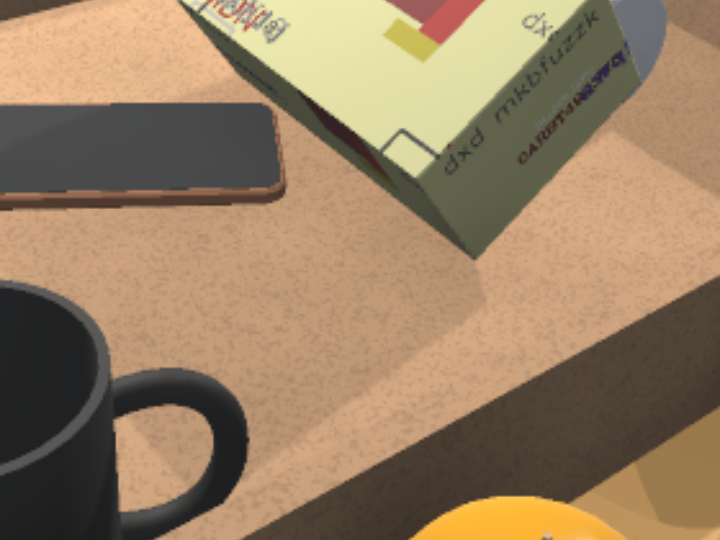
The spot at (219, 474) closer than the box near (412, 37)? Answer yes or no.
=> yes
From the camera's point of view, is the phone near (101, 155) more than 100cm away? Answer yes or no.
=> no
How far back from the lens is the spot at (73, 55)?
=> That's 62.7cm.
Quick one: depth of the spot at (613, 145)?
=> Maybe 59.7cm.
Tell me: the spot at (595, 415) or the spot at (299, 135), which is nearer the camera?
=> Closer: the spot at (595, 415)
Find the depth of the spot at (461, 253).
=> The spot at (461, 253) sits about 52.5cm away.
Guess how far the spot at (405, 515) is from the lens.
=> Close to 36.0cm.
